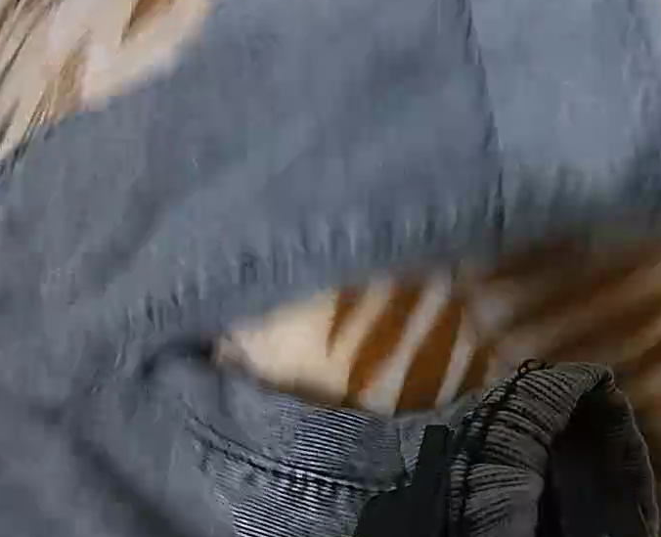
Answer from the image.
1. The point at [369, 39] or the point at [549, 265]: which one is nearer the camera?
point at [549, 265]
2. How far does the camera sit from the point at [241, 256] (centimetres)? Just the number.
20.4
3. I want to know how far the point at [608, 443] is from the camera. I need it in centimetres. Just the number.
10.0
4. Can you tell if the point at [23, 473] is closer to the camera than the point at [615, 46]?
no
5. The point at [246, 248] closer than 30 cm to the lens?
yes
